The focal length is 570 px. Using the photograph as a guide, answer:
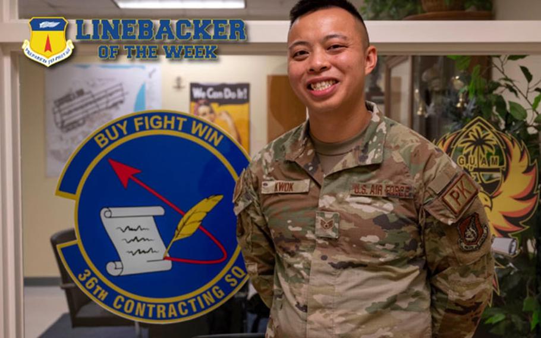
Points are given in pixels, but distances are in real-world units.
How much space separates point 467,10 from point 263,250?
104cm

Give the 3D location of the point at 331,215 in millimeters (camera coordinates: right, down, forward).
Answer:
(148, 114, 1380)

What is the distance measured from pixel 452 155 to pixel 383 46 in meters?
0.43

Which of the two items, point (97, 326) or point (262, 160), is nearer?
point (262, 160)

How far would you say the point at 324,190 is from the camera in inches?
55.3

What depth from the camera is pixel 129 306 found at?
6.26ft

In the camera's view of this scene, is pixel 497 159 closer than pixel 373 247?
No

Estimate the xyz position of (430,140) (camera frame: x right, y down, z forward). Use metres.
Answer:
(0.55, -0.10, 1.94)

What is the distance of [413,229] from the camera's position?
1.37 m

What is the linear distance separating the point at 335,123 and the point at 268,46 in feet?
1.96

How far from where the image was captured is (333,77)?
4.42ft

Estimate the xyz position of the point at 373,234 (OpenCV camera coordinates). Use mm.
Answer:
(247, 156, 1356)

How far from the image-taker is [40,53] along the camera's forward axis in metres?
1.88

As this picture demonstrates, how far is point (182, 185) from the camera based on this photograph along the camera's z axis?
1.91 m

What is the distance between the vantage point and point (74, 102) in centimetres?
192

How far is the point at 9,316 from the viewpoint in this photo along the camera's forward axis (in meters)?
1.96

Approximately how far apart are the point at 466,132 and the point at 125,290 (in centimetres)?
127

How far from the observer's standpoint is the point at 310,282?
1.38m

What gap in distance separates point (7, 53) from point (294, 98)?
97 centimetres

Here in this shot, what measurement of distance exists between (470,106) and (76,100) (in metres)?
1.34

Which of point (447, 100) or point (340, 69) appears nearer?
point (340, 69)
